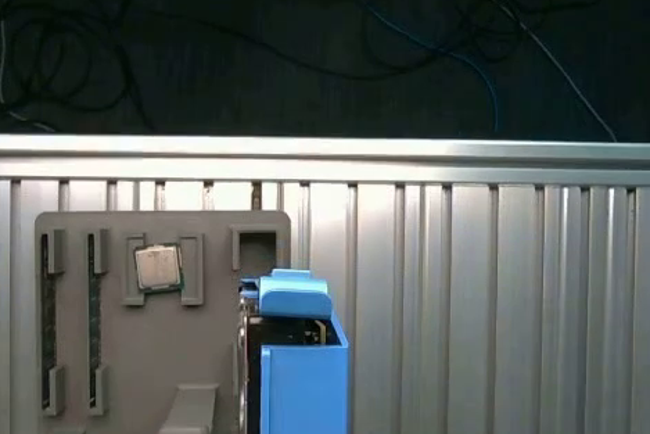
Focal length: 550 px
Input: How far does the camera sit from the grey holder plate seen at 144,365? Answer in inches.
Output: 17.6 in
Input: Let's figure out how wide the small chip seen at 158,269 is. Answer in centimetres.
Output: 3.5 cm
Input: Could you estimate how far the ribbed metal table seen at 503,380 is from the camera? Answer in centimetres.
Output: 46.2 cm
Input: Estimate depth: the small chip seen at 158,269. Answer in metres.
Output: 0.434 m
